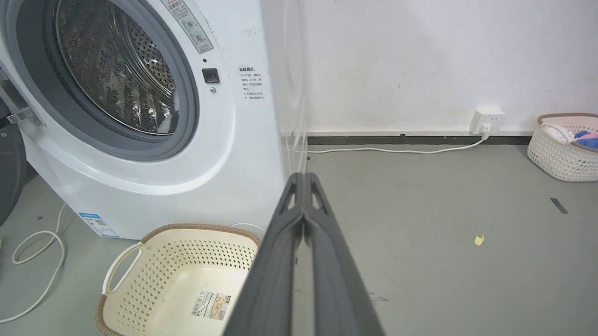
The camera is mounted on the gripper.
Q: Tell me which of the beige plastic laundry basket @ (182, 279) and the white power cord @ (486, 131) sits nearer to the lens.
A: the beige plastic laundry basket
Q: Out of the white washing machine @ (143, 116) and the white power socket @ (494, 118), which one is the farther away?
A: the white power socket
